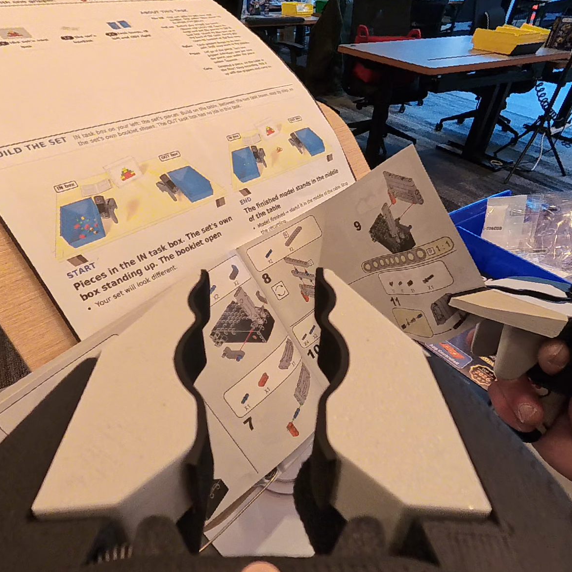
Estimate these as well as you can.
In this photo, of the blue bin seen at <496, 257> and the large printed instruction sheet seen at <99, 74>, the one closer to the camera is the large printed instruction sheet.
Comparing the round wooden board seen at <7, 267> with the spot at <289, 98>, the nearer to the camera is the round wooden board seen at <7, 267>.
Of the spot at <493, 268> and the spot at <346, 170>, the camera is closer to the spot at <346, 170>.
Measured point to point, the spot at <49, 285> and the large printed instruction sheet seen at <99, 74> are 6 in apart.
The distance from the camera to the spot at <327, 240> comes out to 12 in.
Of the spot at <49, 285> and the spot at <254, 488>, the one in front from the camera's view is the spot at <49, 285>.
